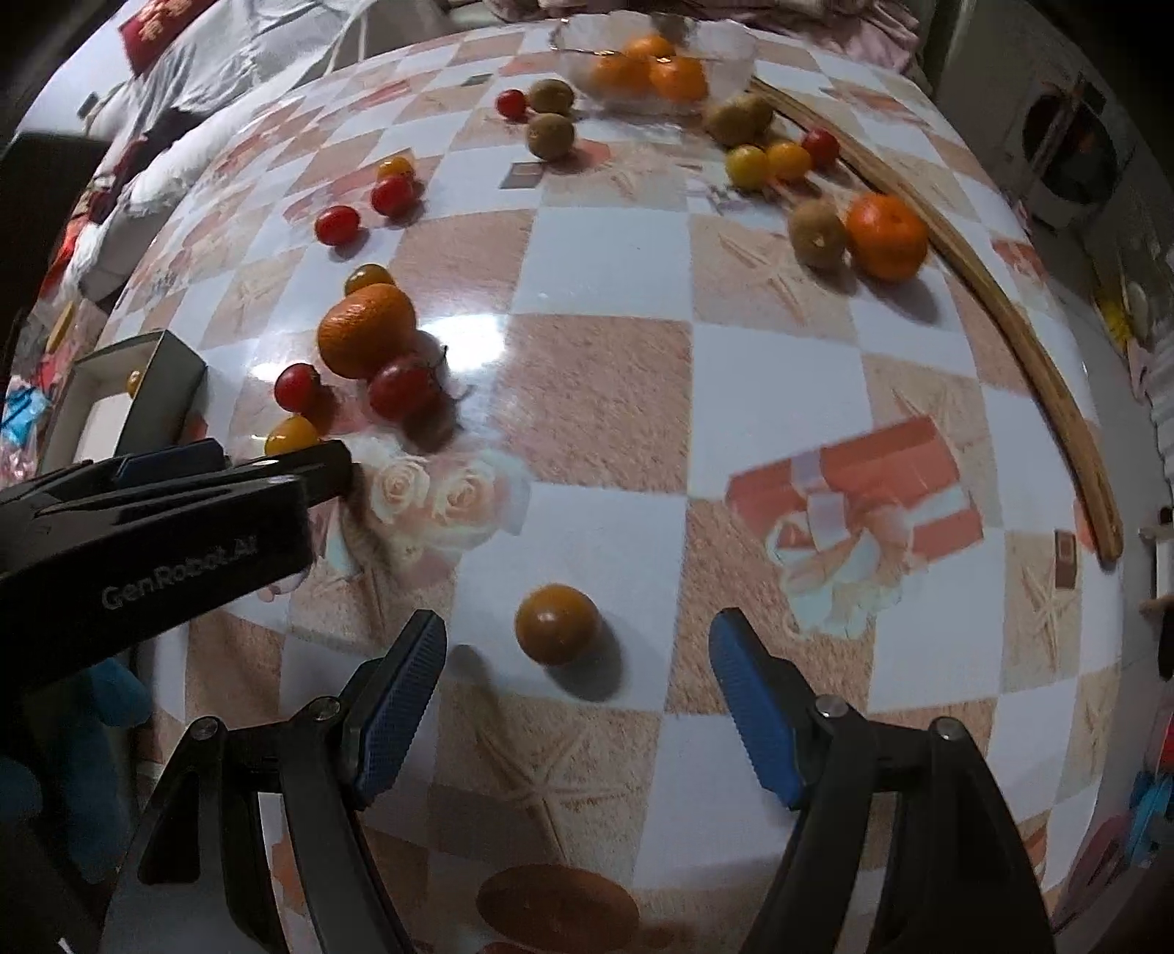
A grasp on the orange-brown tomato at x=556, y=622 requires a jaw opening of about 0.022 metres.
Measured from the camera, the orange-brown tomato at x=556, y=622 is 0.109 metres away.
